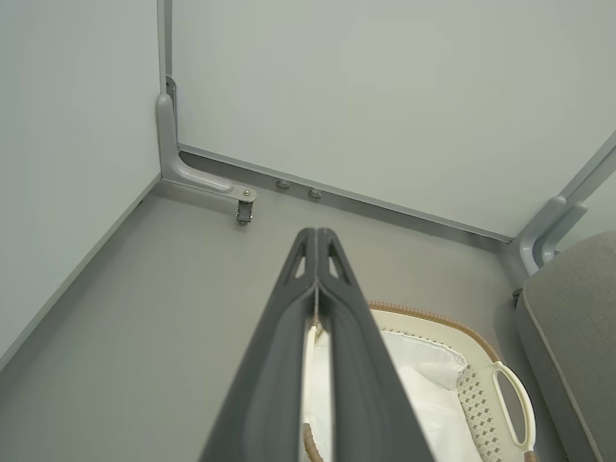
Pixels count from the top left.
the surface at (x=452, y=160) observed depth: 77 centimetres
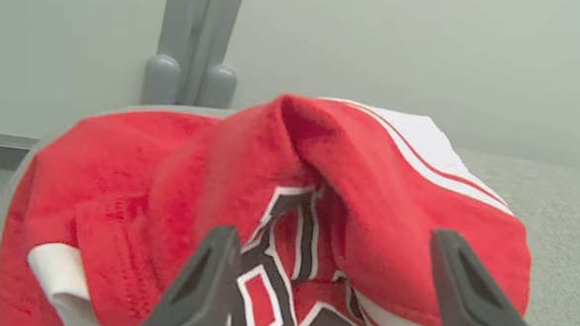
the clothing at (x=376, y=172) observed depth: 13 centimetres
